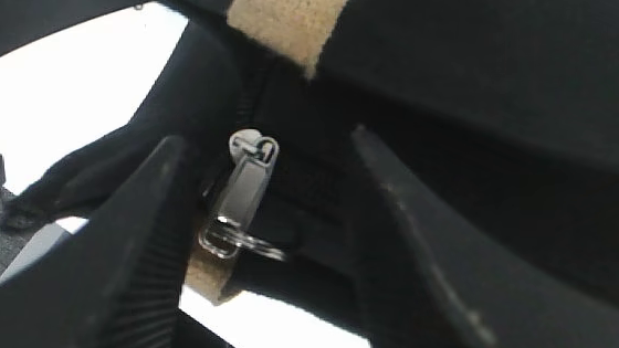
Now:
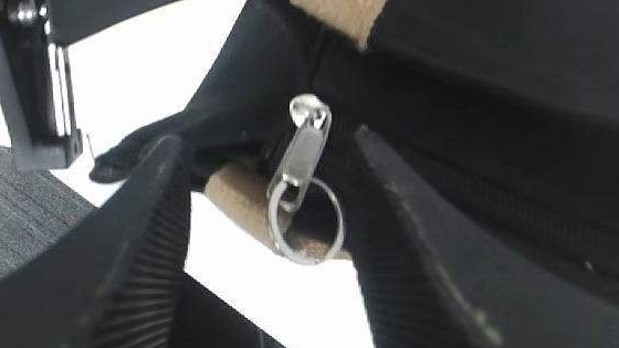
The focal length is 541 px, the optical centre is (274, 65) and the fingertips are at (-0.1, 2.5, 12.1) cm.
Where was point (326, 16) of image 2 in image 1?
[269, 40]
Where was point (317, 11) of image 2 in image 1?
[259, 35]
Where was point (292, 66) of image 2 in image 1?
[232, 98]
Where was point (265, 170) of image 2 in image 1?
[205, 208]
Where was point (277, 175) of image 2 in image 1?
[212, 216]
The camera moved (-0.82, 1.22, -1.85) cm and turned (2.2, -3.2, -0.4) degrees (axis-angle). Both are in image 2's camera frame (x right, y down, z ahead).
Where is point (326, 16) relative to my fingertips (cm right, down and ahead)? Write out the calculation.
Match in image 1: (269, 40)
Lens distortion: small
Corrected for the turn = (269, 40) rotated by (-2.2, 3.2, 0.4) degrees = (299, 61)
Shift in y = 61 − 16 = 45 px
Pixels from centre = 61 − 65 = -4 px
Depth = (focal length × move down − pixels from centre × move ahead) / shift = (541 × 1.22 − (-4) × (-1.85)) / 45 = (660.02 − 7.4) / 45 = 652.62 / 45 = 14.5 cm
Right of the camera = (x − centre x) × depth / focal length = (326 − 274) × 14.5 / 541 = 1.4 cm
Down from the camera = (y − centre y) × depth / focal length = (16 − 65) × 14.5 / 541 = -1.3 cm
From the fingertips = (right, down, depth) − fingertips = (1.4, -1.3, 14.5) − (-0.1, 2.5, 12.1) = (1.5, -3.8, 2.4) cm
Between the fingers? no
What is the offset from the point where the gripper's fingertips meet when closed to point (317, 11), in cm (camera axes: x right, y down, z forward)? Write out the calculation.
Match in image 1: (259, 35)
Lens distortion: small
Corrected for the turn = (259, 35) rotated by (-2.2, 3.2, 0.4) degrees = (289, 56)
Shift in y = 56 − 11 = 45 px
Pixels from centre = 56 − 65 = -9 px
Depth = (focal length × move down − pixels from centre × move ahead) / shift = (541 × 1.22 − (-9) × (-1.85)) / 45 = (660.02 − 16.65) / 45 = 643.37 / 45 = 14.3 cm
Right of the camera = (x − centre x) × depth / focal length = (317 − 274) × 14.3 / 541 = 1.1 cm
Down from the camera = (y − centre y) × depth / focal length = (11 − 65) × 14.3 / 541 = -1.4 cm
From the fingertips = (right, down, depth) − fingertips = (1.1, -1.4, 14.3) − (-0.1, 2.5, 12.1) = (1.2, -3.9, 2.2) cm
Between the fingers? no
